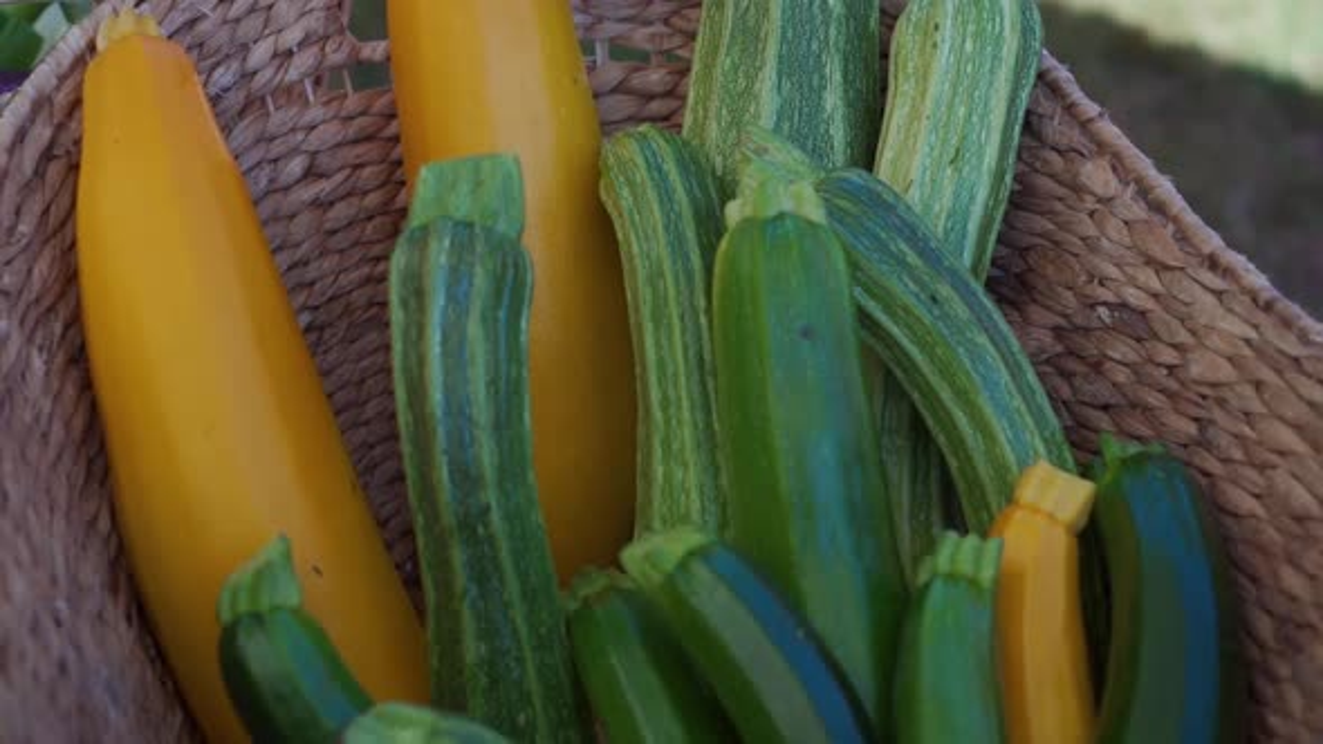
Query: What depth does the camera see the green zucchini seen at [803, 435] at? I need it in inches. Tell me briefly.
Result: Somewhere near 29.0 inches.
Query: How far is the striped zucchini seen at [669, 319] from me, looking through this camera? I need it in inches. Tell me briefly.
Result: Looks like 32.5 inches.
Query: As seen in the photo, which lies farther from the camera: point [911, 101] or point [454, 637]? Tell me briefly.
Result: I'd go with point [911, 101].
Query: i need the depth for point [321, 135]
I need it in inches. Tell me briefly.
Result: Roughly 35.7 inches.
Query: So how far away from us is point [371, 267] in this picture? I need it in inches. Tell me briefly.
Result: Roughly 36.6 inches from the viewpoint.
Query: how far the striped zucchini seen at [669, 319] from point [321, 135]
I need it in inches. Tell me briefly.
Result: The distance is about 6.6 inches.
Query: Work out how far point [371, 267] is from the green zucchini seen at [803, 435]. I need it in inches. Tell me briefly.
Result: That's roughly 9.9 inches.
